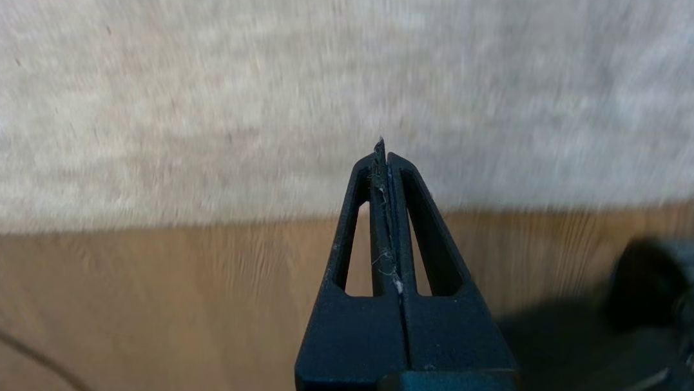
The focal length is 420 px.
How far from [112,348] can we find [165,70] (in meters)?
0.46

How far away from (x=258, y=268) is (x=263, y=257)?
0.02 metres

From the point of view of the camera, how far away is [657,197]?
0.46m

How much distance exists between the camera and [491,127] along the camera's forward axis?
1.482 feet

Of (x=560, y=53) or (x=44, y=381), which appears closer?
(x=560, y=53)

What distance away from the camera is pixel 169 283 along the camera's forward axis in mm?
591

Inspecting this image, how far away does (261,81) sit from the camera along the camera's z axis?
0.44 meters

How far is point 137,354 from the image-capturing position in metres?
0.66

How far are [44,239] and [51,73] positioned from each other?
0.785ft

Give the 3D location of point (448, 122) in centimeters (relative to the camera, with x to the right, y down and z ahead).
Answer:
(10.9, -7.9, 45.2)

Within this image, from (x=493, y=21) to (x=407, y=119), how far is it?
12.6 centimetres

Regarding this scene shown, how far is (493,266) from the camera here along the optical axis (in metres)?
0.54

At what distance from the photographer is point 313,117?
0.46m

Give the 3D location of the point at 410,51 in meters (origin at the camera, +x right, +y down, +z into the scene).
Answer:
(0.064, -0.146, 0.422)

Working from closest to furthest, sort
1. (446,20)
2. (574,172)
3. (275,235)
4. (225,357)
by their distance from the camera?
(446,20)
(574,172)
(275,235)
(225,357)

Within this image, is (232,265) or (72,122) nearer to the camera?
(72,122)

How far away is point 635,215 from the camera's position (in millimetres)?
502

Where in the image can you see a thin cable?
[19,348]
